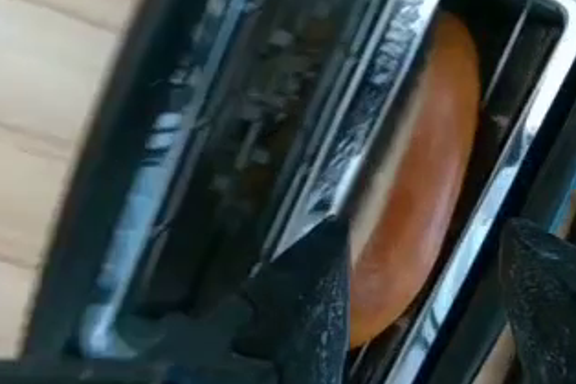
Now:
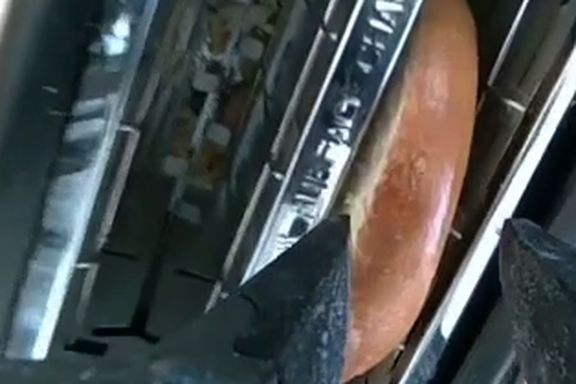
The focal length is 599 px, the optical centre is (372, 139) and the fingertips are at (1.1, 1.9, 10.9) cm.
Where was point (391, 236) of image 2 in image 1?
[394, 223]
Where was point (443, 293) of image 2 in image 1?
[437, 278]
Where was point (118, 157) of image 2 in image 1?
[182, 166]
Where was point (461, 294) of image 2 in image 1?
[452, 281]
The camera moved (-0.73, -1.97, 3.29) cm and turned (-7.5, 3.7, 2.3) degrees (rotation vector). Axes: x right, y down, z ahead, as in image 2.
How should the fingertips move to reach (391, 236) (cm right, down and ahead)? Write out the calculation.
Same point in image 1: (394, 223)
Lens distortion: small
With the camera's turn undone = (394, 223) rotated by (7.5, -3.7, -2.3) degrees = (357, 144)
Parallax in y = 144 - 236 = -92 px
Pixels from centre = 144 - 139 = 5 px
Depth = (focal length * move down - pixels from centre * move ahead) / parallax = (599 * (-1.97) - 5 * 3.29) / (-92) = (-1180.03 - 16.45) / (-92) = -1196.48 / (-92) = 13.0 cm
Right of the camera = (x - centre x) * depth / focal length = (391 - 372) * 13.0 / 599 = 0.4 cm
Down from the camera = (y - centre y) * depth / focal length = (236 - 139) * 13.0 / 599 = 2.1 cm
Offset = (right, down, depth) - fingertips = (0.4, 2.1, 13.0) - (1.1, 1.9, 10.9) = (-0.7, 0.2, 2.1) cm
Between the fingers? no
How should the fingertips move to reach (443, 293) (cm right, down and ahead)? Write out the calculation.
Same point in image 1: (437, 278)
Lens distortion: small
With the camera's turn undone = (437, 278) rotated by (7.5, -3.7, -2.3) degrees = (401, 195)
Parallax in y = 195 - 293 = -98 px
Pixels from centre = 195 - 139 = 56 px
Depth = (focal length * move down - pixels from centre * move ahead) / parallax = (599 * (-1.97) - 56 * 3.29) / (-98) = (-1180.03 - 184.24) / (-98) = -1364.27 / (-98) = 13.9 cm
Right of the camera = (x - centre x) * depth / focal length = (443 - 372) * 13.9 / 599 = 1.6 cm
Down from the camera = (y - centre y) * depth / focal length = (293 - 139) * 13.9 / 599 = 3.6 cm
Offset = (right, down, depth) - fingertips = (1.6, 3.6, 13.9) - (1.1, 1.9, 10.9) = (0.5, 1.7, 3.0) cm
Between the fingers? no
